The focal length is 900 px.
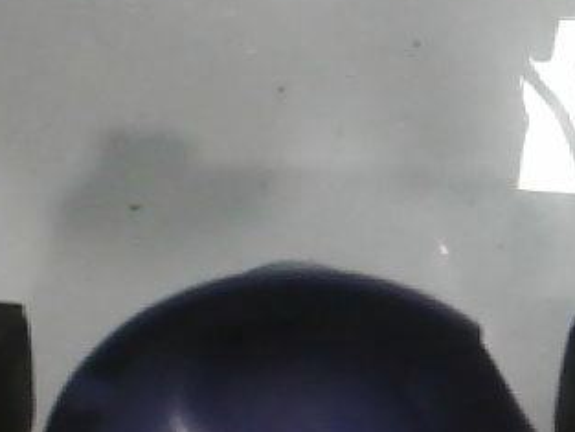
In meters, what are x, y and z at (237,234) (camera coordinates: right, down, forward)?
(-0.008, 0.003, 0.153)

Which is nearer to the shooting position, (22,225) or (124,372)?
(124,372)

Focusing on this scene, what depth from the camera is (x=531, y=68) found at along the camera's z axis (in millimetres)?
140

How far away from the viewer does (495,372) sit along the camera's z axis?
100mm

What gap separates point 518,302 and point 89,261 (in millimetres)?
75

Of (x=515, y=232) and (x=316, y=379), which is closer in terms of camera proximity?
(x=316, y=379)

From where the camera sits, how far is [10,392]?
0.101 meters

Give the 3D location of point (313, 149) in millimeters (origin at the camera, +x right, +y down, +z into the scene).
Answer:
(4, -11, 146)

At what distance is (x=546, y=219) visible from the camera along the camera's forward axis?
0.153 m

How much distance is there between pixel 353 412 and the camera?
0.355 ft

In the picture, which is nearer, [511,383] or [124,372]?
[124,372]

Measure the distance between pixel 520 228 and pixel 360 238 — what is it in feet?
0.089

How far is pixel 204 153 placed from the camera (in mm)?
146

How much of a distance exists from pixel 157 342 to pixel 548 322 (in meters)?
0.088

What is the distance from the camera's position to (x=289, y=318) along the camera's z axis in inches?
3.90

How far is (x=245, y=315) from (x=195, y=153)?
5.3cm

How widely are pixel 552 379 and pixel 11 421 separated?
104 millimetres

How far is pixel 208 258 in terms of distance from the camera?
0.510 ft

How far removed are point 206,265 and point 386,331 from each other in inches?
2.48

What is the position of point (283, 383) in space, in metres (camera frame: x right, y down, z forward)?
(0.000, 0.019, 0.106)

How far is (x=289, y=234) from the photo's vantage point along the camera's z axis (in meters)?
0.154
